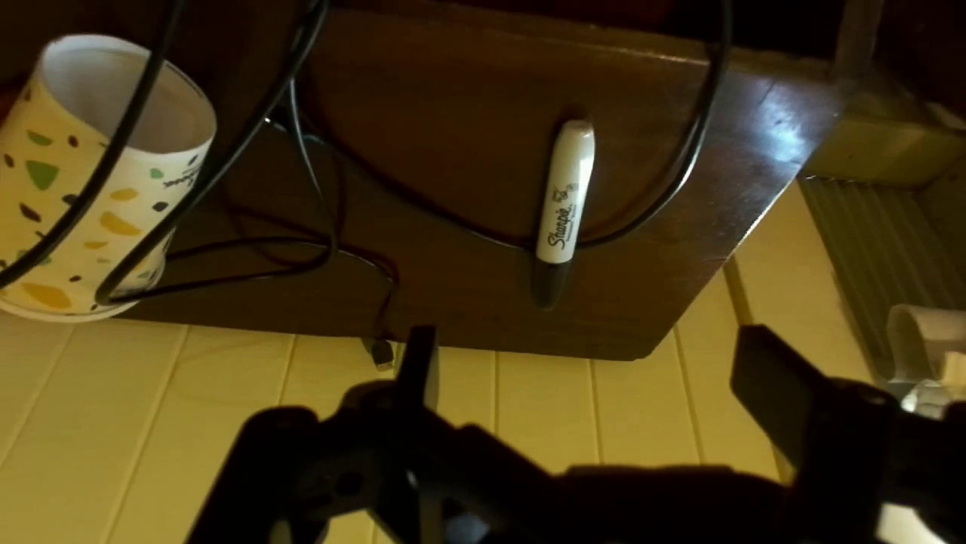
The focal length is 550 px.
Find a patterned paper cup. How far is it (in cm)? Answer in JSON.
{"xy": [136, 208], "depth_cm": 22.5}
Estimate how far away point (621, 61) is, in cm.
23.4
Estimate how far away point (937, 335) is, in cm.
49.1
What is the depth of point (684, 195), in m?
0.297
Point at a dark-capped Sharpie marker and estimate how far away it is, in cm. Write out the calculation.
Location: (562, 197)
Endpoints: (541, 209), (582, 217)
Size in the image = √((582 - 541)² + (217 - 209)²) = 42 px
Real size ≈ 2.2 cm
Distance = focal length × real size / size in the image = 550 × 2.2 / 42 = 28.8 cm
